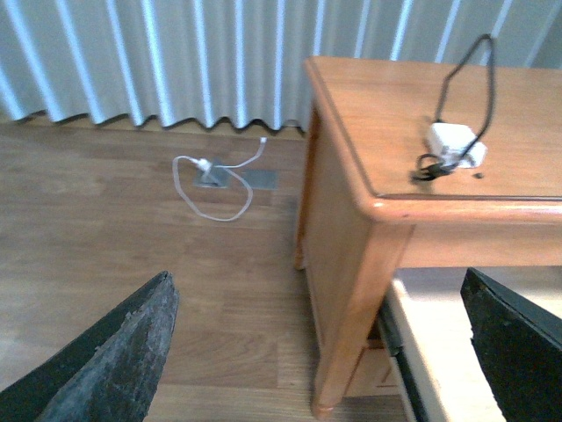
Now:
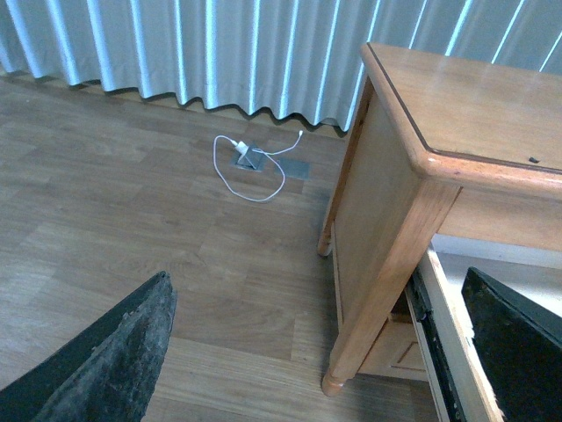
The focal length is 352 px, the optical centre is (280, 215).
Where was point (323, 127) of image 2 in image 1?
[285, 129]
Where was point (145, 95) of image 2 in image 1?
[97, 120]
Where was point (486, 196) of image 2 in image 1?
[441, 228]
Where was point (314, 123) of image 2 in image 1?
[275, 127]
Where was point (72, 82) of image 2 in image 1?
[16, 116]
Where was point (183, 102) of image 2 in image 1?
[138, 123]
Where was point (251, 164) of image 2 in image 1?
[216, 181]
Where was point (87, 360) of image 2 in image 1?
on the gripper
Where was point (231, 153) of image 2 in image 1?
[194, 172]
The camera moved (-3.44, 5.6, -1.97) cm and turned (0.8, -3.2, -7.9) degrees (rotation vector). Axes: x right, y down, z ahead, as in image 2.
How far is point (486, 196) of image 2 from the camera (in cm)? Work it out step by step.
Same point in image 1: (441, 228)
Lens distortion: small
Corrected for the turn = (441, 228) rotated by (-0.8, 3.2, 7.9) degrees = (462, 257)
Shift in y = 257 − 196 = 61 px
Pixels from centre = 257 − 215 = 42 px
Depth = (focal length × move down − pixels from centre × move ahead) / shift = (352 × 5.6 − 42 × (-1.97)) / 61 = (1971.2 − (-82.74)) / 61 = 2053.94 / 61 = 33.7 cm
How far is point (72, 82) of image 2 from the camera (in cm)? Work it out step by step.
Same point in image 1: (16, 116)
Lens distortion: small
Corrected for the turn = (16, 116) rotated by (-0.8, 3.2, 7.9) degrees = (61, 92)
Shift in x = 61 − 72 = -11 px
Pixels from centre = 61 − 280 = -219 px
Depth = (focal length × move right − pixels from centre × move ahead) / shift = (352 × (-3.44) − (-219) × (-1.97)) / (-11) = (-1210.88 − 431.43) / (-11) = -1642.31 / (-11) = 149.3 cm
